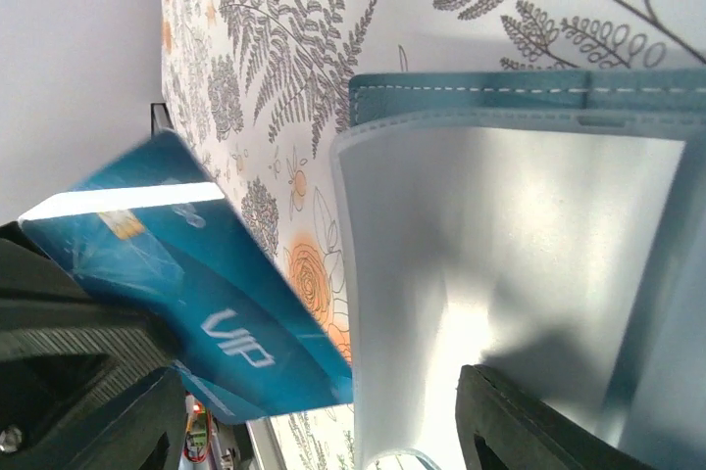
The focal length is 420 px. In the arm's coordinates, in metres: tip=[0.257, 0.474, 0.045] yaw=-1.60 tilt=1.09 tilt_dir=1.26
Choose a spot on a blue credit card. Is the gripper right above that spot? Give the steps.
Blue credit card: pixel (143, 234)
Spot straight below the gripper: (439, 355)
Offset right in the image ≈ -0.021 m
Offset up in the image ≈ 0.035 m
Image right, in the arm's axes = (cos(yaw), sin(yaw)) = (cos(-1.60), sin(-1.60)) = (-0.029, -1.000)
Image up, in the arm's axes = (-sin(yaw), cos(yaw)) = (1.000, -0.029)
Move = offset right × image right + offset up × image up = -0.021 × (-0.029, -1.000) + 0.035 × (1.000, -0.029) = (0.036, 0.020) m
Goal = tip + move = (0.257, 0.474) + (0.036, 0.020) = (0.293, 0.494) m
Length of the move = √(0.036² + 0.020²) = 0.041 m
Lined up (within 0.02 m)? 0.041 ≥ 0.02, so no
